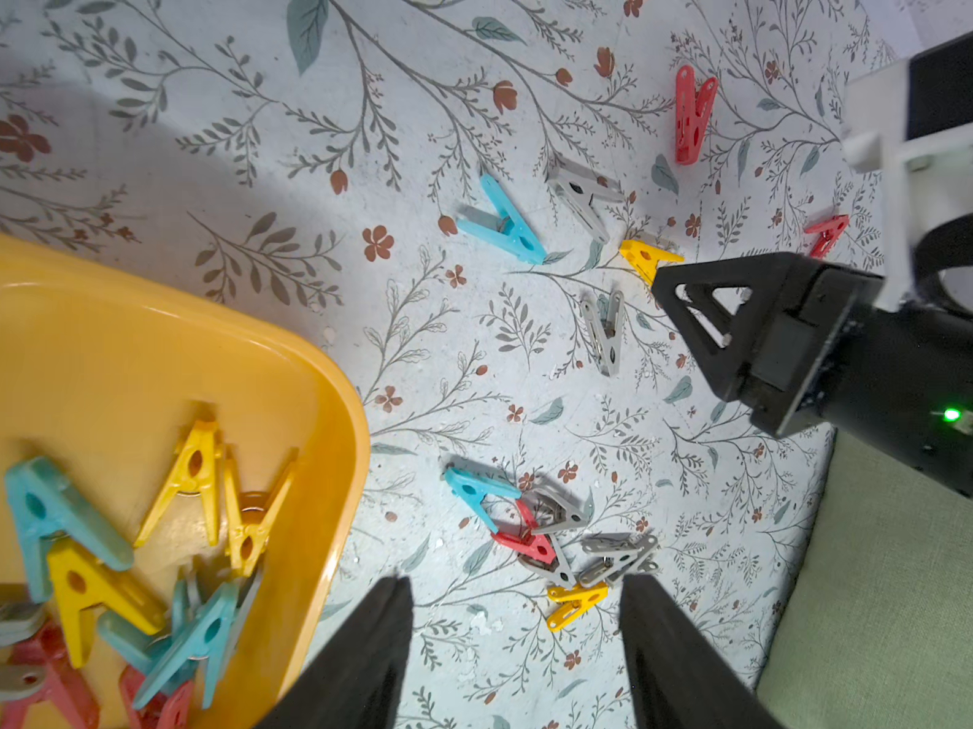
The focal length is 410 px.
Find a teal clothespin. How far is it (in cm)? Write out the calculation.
Location: (201, 639)
Endpoints: (172, 637), (224, 663)
Span in the image = sqrt((224 - 172)^2 + (663 - 637)^2) = 58 px
Real span ≈ 2.6 cm
Depth = focal length * real span / span in the image = 410 * 2.6 / 58 = 18.4 cm
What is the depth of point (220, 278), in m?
0.187
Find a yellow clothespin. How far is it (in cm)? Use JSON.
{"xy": [86, 586], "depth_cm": 17.4}
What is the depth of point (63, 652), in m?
0.176
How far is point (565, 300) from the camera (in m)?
0.279
